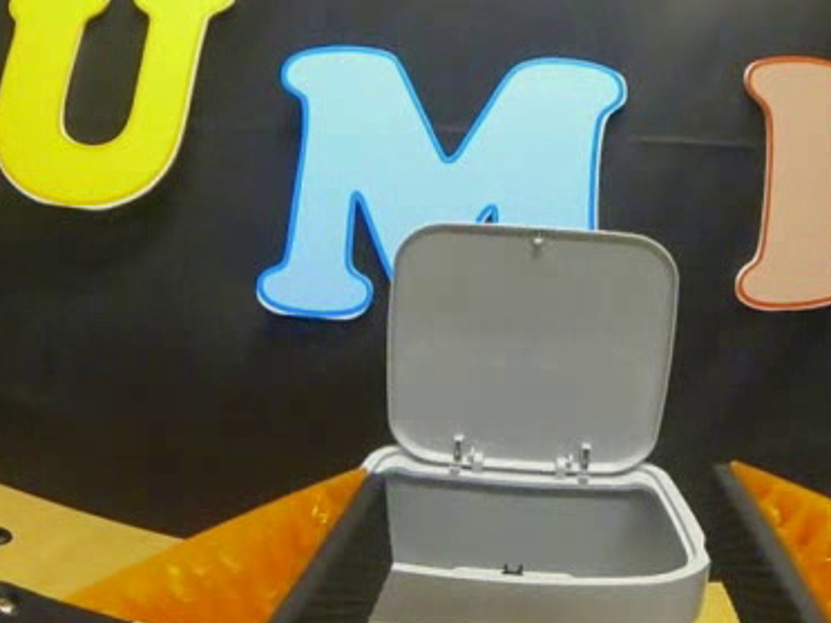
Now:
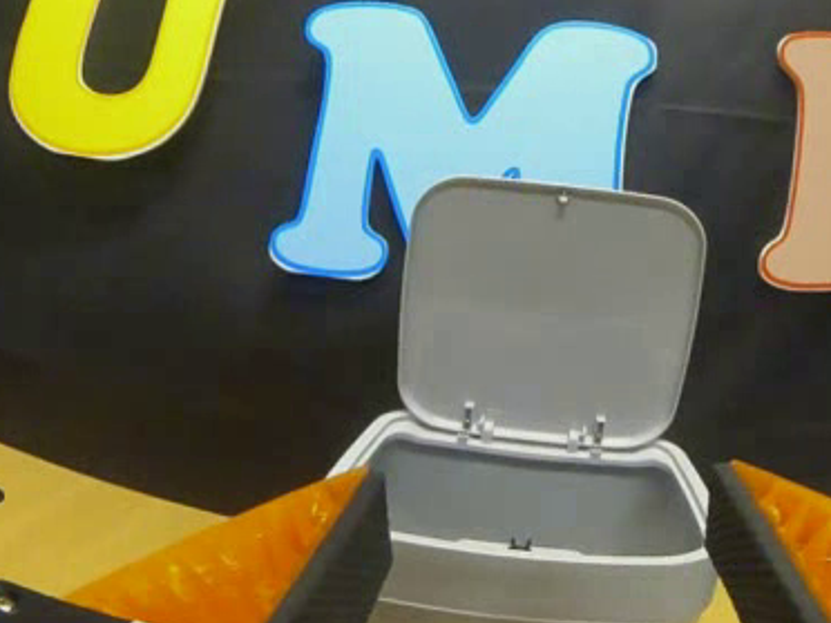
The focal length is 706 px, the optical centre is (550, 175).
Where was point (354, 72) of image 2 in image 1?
[331, 116]
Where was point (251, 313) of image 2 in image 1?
[242, 354]
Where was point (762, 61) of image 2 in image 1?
[731, 88]
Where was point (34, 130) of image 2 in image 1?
[20, 181]
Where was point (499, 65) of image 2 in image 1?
[473, 105]
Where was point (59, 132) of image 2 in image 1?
[44, 183]
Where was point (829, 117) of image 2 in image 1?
[798, 140]
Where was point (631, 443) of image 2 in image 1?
[616, 468]
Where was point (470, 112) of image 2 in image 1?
[445, 152]
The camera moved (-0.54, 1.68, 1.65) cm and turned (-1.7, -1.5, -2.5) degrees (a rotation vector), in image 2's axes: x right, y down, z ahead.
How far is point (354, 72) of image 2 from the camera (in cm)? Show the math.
Match in image 1: (331, 116)
Lens distortion: too large to triangulate
Estimated depth ≈ 64.1 cm
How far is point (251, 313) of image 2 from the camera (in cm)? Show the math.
Match in image 1: (242, 354)
Lens distortion: too large to triangulate
Estimated depth ≈ 63.3 cm
